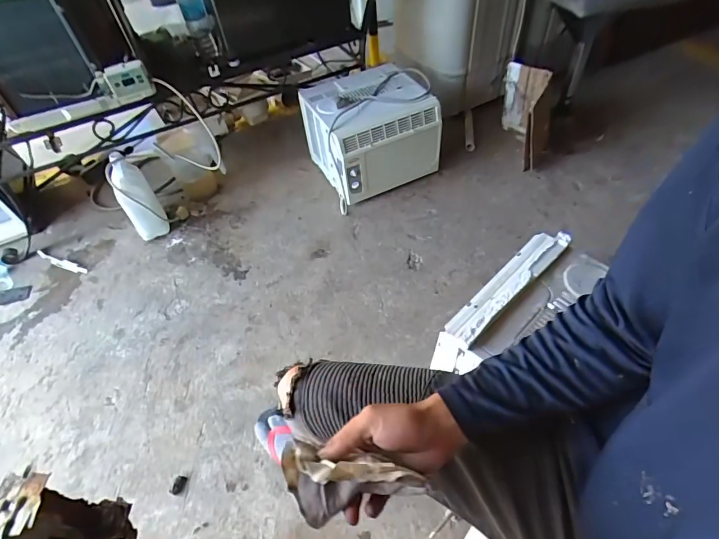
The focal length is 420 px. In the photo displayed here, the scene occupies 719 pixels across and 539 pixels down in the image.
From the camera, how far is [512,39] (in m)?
1.711

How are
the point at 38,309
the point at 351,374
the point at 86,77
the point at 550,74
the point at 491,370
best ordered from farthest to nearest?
the point at 550,74, the point at 38,309, the point at 86,77, the point at 351,374, the point at 491,370

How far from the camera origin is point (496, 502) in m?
0.468

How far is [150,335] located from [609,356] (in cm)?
124.6

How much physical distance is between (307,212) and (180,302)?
0.544 metres

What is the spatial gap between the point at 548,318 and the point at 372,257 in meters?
0.630

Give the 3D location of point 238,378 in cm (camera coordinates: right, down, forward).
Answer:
(-34.2, 30.7, 117.4)

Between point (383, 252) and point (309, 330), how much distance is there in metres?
0.371

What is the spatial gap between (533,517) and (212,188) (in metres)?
1.481

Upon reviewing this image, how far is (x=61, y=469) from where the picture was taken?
3.466 ft

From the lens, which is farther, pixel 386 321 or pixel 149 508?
pixel 386 321

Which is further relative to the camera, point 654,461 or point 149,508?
point 149,508

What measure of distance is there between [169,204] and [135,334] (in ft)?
1.937

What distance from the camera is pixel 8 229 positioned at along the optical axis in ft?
5.083

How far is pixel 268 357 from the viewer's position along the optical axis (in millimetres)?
1220

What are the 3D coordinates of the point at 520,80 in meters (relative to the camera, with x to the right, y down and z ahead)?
(0.617, -0.724, 1.589)

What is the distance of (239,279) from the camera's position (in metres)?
1.387

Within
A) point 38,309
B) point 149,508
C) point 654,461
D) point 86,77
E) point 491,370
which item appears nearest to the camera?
point 654,461

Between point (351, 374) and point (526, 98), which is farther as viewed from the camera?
point (526, 98)

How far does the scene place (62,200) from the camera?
64.80 inches

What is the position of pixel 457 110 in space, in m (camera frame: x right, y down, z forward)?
(0.427, -0.693, 1.810)

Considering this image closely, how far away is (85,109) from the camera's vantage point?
4.005 feet

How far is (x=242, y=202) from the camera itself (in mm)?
1602
